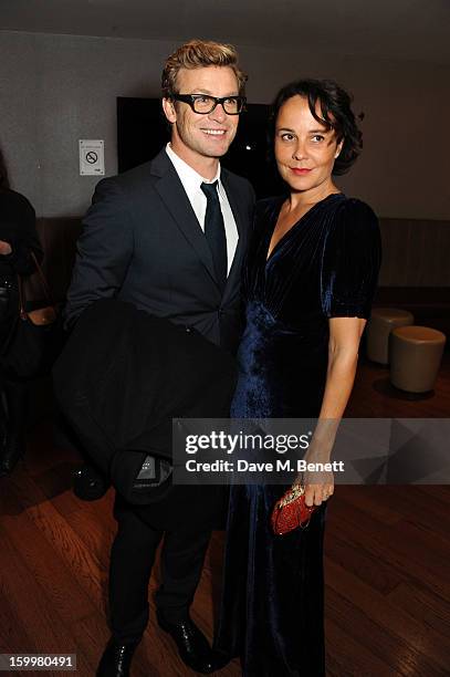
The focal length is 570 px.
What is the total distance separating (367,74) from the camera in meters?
5.83

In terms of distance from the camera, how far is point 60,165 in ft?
17.1

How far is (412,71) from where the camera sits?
595 centimetres

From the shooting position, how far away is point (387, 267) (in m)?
6.22

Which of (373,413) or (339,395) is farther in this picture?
(373,413)

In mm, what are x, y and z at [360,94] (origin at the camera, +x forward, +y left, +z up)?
(5875, -1410, 2528)

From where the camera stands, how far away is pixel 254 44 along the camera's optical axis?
210 inches

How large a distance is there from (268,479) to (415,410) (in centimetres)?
277

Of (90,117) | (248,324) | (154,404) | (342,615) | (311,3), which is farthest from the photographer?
(90,117)

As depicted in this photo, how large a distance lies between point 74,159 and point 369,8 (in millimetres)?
2814

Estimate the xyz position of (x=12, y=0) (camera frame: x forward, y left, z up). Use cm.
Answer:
(391, 146, 233)

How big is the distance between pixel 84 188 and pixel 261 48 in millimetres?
2180

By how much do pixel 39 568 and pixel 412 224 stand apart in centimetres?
530

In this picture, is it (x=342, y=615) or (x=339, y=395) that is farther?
(x=342, y=615)

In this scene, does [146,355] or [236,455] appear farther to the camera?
[236,455]

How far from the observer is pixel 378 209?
20.6 feet

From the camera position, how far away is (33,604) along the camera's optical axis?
2098 millimetres

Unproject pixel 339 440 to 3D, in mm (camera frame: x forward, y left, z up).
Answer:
(3541, -719, -639)

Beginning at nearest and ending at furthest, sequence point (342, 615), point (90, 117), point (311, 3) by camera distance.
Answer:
point (342, 615)
point (311, 3)
point (90, 117)

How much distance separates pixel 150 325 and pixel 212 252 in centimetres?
38

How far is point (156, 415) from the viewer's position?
1.24 m

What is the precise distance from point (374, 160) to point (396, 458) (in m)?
3.84

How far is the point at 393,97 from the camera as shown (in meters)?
5.97
